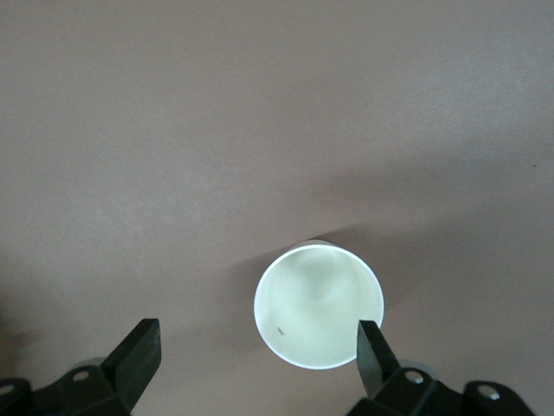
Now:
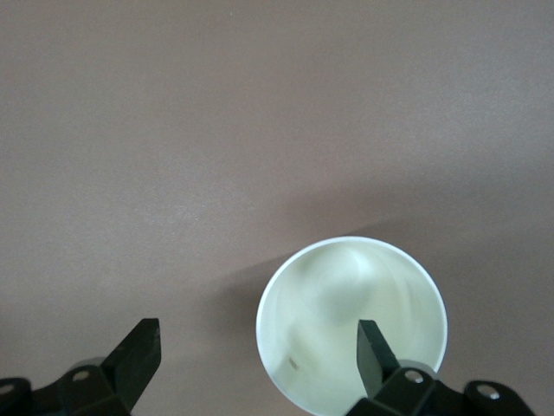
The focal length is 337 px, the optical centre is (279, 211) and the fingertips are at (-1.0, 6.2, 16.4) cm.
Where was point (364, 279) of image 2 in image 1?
[337, 270]
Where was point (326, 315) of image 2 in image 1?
[307, 296]
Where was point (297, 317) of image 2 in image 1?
[285, 298]
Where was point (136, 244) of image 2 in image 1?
[159, 241]
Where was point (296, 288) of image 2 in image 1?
[285, 276]
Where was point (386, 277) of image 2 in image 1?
[352, 269]
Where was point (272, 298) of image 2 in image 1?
[265, 284]
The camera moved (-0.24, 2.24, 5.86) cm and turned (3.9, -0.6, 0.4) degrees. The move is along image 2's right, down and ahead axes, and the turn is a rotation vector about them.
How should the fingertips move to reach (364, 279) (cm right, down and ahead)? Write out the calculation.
In image 1: (337, 270)
Lens distortion: small
With the camera's turn undone = (337, 270) rotated by (-3.9, 0.6, -0.4) degrees = (342, 294)
Parallax in x = 342 - 364 = -22 px
Pixels from centre = 342 - 279 = 63 px
Depth = (focal length * move right - pixels from centre * move ahead) / parallax = (337 * (-0.24) - 63 * 5.86) / (-22) = (-80.88 - 369.18) / (-22) = -450.06 / (-22) = 20.5 cm
Right of the camera = (x - centre x) * depth / focal length = (364 - 279) * 20.5 / 337 = 5.2 cm
Down from the camera = (y - centre y) * depth / focal length = (279 - 211) * 20.5 / 337 = 4.1 cm
From the fingertips = (right, down, depth) - fingertips = (5.2, 4.1, 20.5) - (-1.0, 6.2, 16.4) = (6.2, -2.1, 4.1) cm
Is that point where the fingertips would close? no
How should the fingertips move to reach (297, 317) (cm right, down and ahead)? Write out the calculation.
In image 1: (285, 298)
Lens distortion: small
With the camera's turn undone = (285, 298) rotated by (-3.9, 0.6, -0.4) degrees = (289, 323)
Parallax in x = 289 - 297 = -8 px, too small to triangulate
Depth by eye ≈ 20.2 cm
Right of the camera = (x - centre x) * depth / focal length = (297 - 279) * 20.2 / 337 = 1.1 cm
Down from the camera = (y - centre y) * depth / focal length = (317 - 211) * 20.2 / 337 = 6.4 cm
From the fingertips = (right, down, depth) - fingertips = (1.1, 6.4, 20.2) - (-1.0, 6.2, 16.4) = (2.1, 0.2, 3.8) cm
Is that point where the fingertips would close? no
